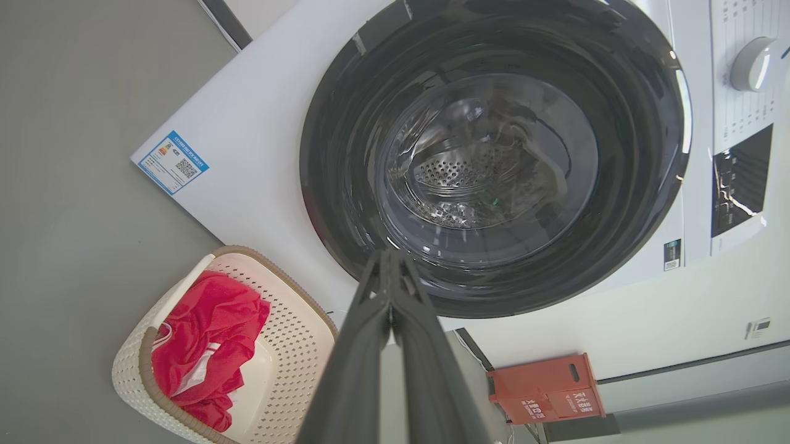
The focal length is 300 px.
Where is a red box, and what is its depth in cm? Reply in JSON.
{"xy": [544, 390], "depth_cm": 139.0}
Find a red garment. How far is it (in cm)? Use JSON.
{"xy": [220, 312], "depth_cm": 42.1}
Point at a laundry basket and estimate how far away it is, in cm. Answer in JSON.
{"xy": [281, 374], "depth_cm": 53.8}
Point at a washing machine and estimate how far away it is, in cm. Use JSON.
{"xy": [525, 139], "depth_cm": 39.3}
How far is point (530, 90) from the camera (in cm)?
34.4
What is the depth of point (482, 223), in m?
0.479
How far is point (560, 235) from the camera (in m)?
0.443
